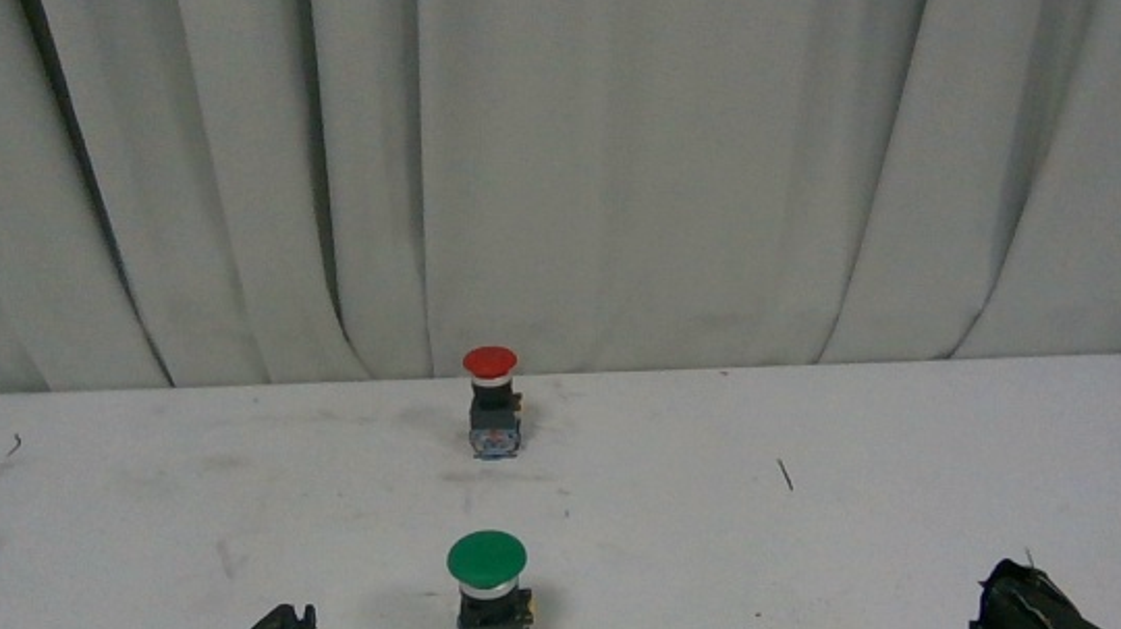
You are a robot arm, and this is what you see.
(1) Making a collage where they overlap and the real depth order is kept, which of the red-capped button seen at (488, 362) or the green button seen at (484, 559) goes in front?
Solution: the green button
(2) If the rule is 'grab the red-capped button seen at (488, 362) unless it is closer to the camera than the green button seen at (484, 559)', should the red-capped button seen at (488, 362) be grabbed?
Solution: yes
